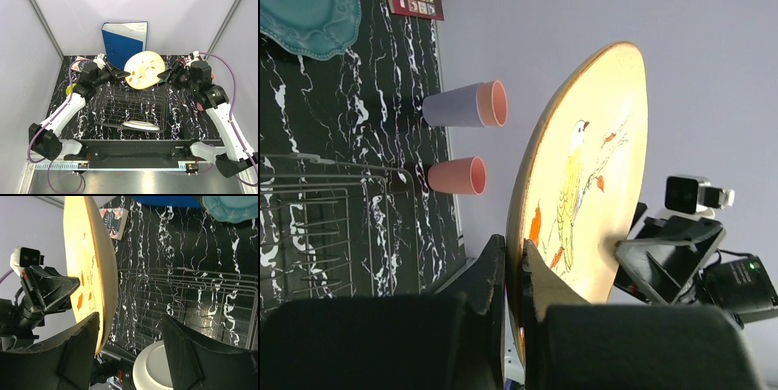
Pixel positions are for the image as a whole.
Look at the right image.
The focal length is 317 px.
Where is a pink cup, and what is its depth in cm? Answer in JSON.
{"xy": [454, 175], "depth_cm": 62.7}
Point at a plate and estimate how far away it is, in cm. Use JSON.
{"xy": [584, 179], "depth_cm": 20.3}
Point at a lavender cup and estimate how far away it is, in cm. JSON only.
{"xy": [462, 106], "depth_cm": 60.3}
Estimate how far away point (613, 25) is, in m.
0.68
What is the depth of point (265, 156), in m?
0.34
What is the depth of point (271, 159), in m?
0.35
